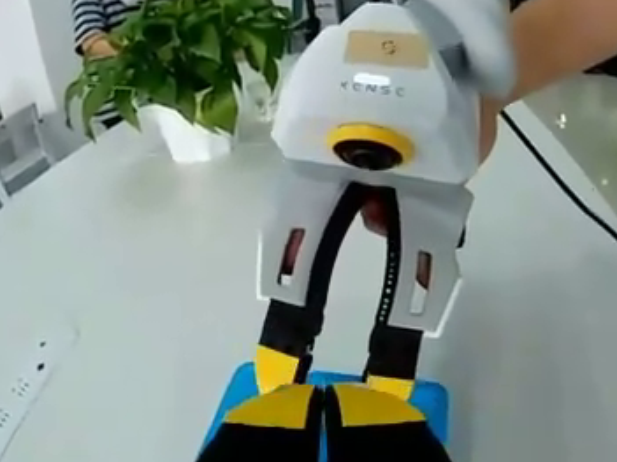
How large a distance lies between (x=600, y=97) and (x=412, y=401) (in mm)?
4599

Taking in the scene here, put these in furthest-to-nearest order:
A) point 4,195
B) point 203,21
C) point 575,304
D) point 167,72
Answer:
point 4,195
point 167,72
point 203,21
point 575,304

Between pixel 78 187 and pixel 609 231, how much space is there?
890 millimetres

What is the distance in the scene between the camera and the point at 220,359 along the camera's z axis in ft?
0.915

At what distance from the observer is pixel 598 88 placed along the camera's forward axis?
10.790 ft

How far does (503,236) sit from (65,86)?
3.134 metres

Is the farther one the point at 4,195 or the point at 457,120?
the point at 4,195

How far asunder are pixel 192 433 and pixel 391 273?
0.185m

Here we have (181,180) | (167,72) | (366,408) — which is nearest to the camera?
(366,408)

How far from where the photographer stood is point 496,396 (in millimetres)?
209

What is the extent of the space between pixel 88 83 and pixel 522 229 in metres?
0.619

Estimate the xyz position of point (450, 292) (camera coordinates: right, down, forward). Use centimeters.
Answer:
(6.0, 2.6, 14.8)

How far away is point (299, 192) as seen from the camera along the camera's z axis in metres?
0.164

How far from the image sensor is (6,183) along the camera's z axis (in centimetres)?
166.0

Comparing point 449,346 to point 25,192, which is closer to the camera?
point 449,346

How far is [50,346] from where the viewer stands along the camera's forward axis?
11.97 inches

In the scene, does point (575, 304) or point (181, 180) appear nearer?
point (575, 304)

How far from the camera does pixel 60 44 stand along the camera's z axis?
86.48 inches

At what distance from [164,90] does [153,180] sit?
0.187 m

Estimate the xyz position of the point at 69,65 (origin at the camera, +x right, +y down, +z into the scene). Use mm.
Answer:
(-1943, -1303, 2323)

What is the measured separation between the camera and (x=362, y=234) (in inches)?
15.07

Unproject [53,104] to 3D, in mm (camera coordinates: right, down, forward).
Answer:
(-2012, -965, 2290)

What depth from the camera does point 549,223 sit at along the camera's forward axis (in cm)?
33.9
